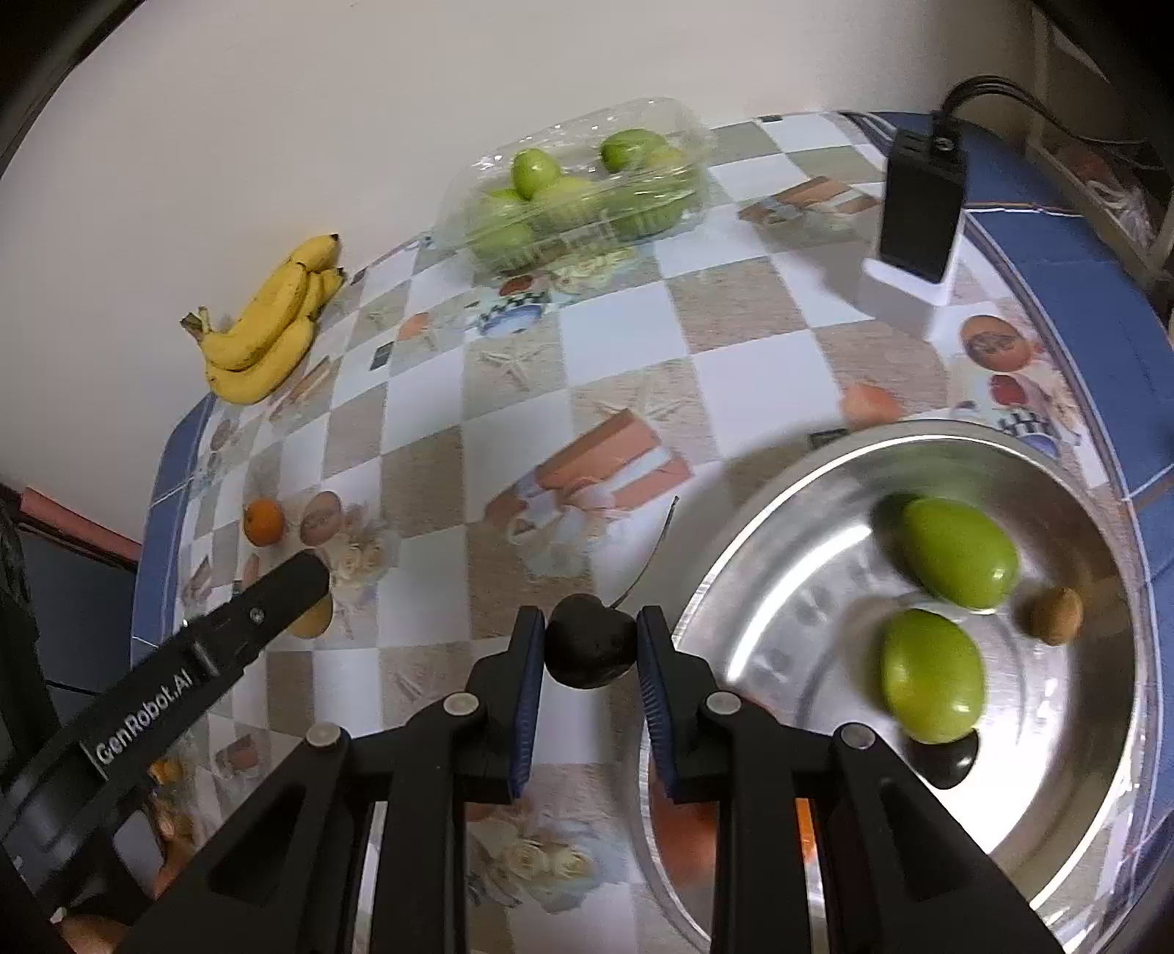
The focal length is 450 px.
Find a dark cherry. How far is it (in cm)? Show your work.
Location: (588, 643)
Edges: (589, 594), (589, 687)
Size in pixels = 687 − 594 = 93 px
Real size ≈ 2.6 cm
Depth = focal length × real size / size in pixels = 450 × 2.6 / 93 = 12.6 cm
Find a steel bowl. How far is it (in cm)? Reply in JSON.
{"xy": [805, 581], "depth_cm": 16.4}
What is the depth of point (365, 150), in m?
0.276
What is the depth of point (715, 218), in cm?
24.4
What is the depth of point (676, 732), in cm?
7.4
